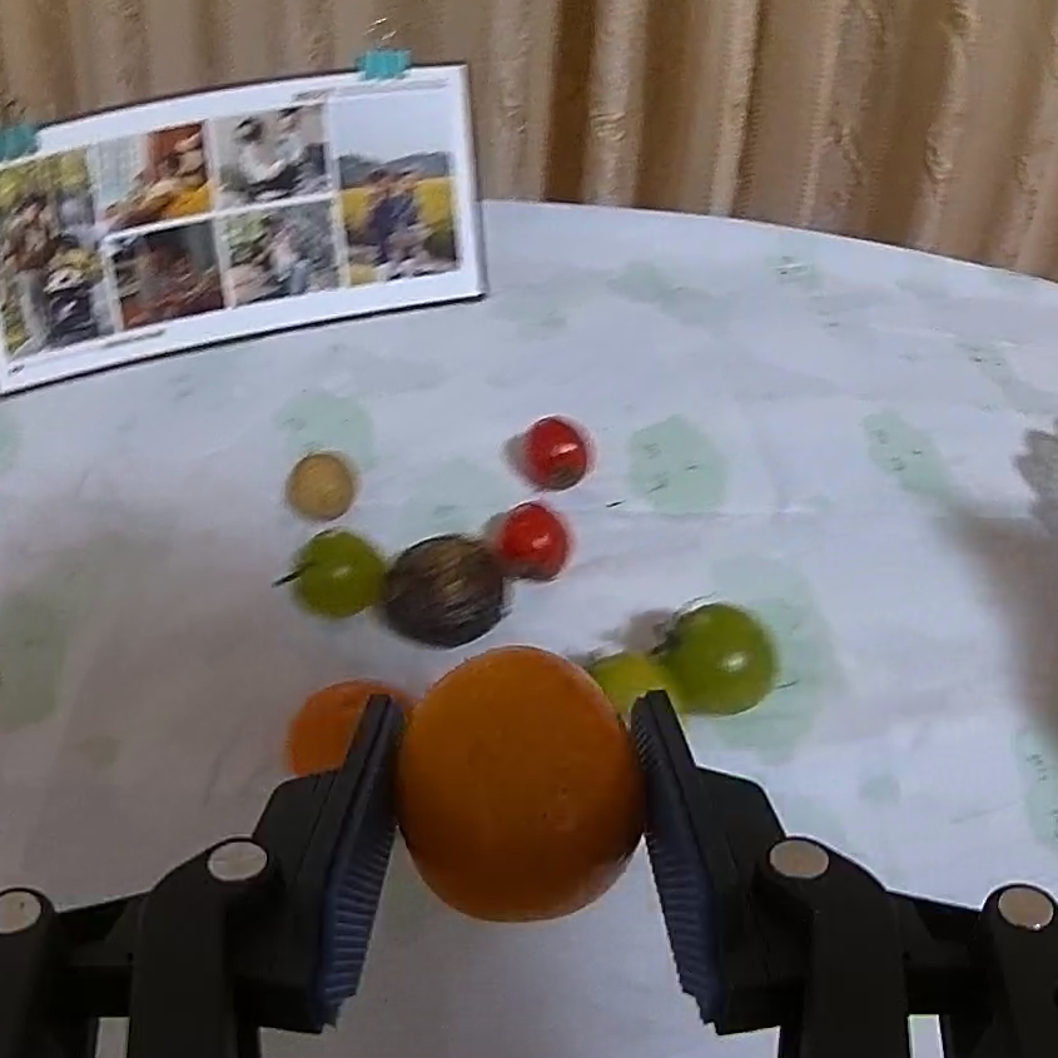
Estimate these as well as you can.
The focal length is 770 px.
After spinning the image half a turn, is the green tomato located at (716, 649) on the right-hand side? No.
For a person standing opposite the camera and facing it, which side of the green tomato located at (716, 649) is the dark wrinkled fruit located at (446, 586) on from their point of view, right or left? Right.
